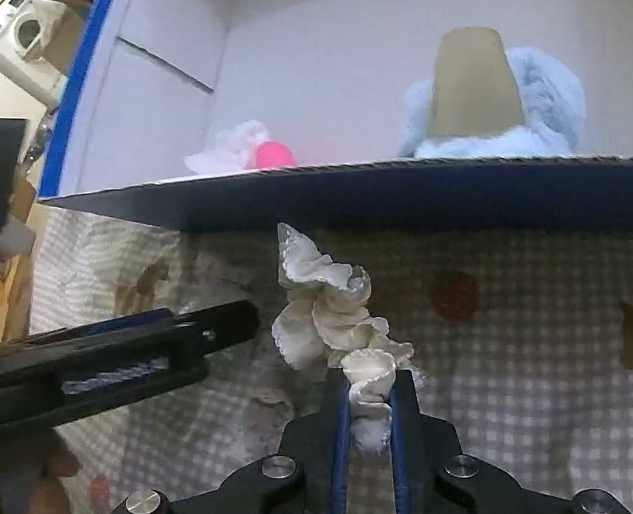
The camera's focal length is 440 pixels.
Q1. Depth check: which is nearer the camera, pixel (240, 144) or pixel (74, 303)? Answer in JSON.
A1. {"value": "pixel (240, 144)"}

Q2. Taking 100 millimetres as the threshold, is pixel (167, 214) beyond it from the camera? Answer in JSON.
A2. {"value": true}

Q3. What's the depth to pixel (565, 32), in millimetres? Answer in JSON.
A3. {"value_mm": 182}

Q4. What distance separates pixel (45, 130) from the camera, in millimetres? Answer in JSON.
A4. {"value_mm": 2247}

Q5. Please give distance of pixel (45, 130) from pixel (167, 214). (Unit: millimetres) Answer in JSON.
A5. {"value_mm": 2706}

